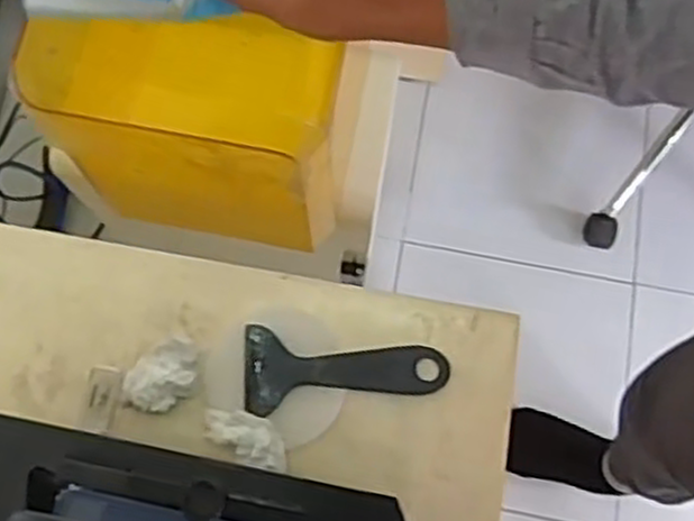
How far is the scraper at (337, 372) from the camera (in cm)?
55.1
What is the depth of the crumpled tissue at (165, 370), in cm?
54.3
